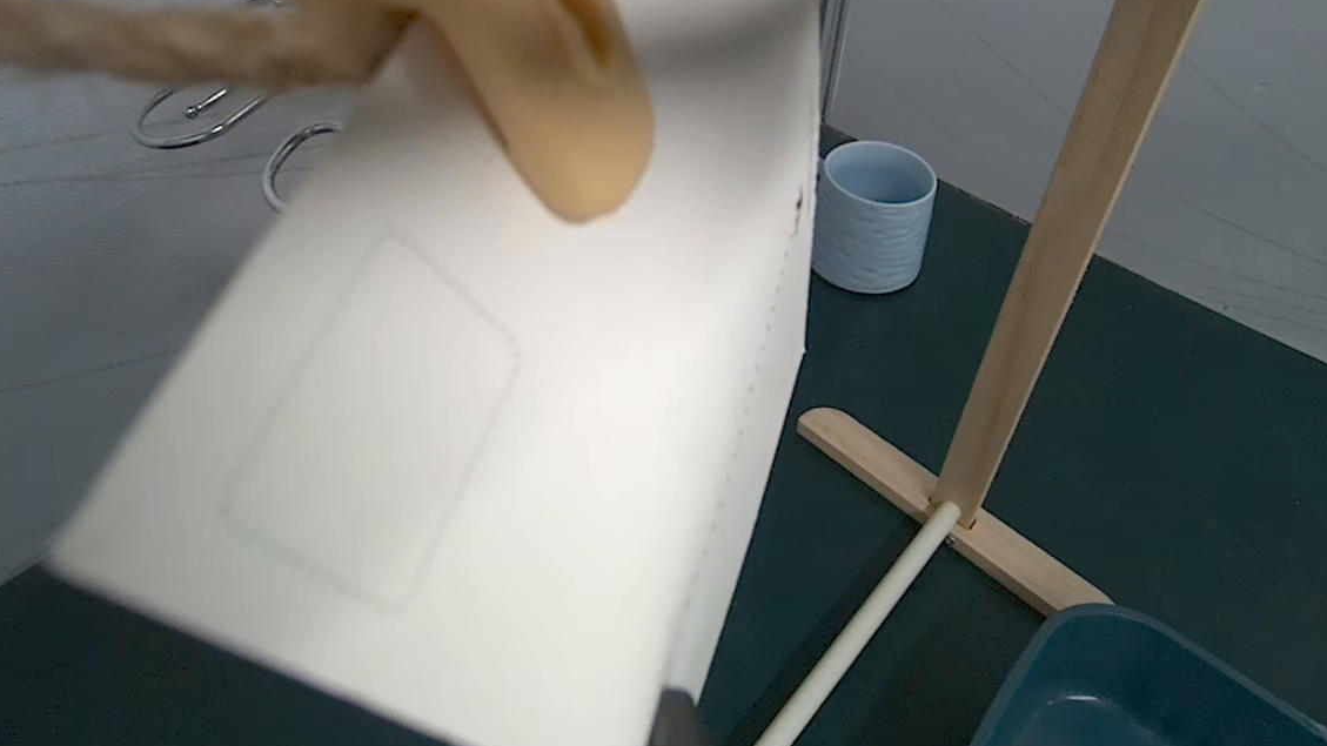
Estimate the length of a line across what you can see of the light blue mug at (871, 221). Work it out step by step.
Actual size ≈ 12.5 cm
Edges: (861, 293), (883, 142)
Apparent size = √((883 − 861)² + (293 − 142)²) = 153 px
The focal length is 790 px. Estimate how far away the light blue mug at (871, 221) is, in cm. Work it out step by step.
Distance from the camera = focal length × actual size ÷ apparent size = 790 × 12.5 ÷ 153 = 64.5 cm
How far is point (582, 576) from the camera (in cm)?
7.5
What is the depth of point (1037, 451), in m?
0.550
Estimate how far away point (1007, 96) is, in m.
0.774
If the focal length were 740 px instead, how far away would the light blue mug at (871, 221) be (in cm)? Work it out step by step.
Distance from the camera = focal length × actual size ÷ apparent size = 740 × 12.5 ÷ 153 = 60.5 cm
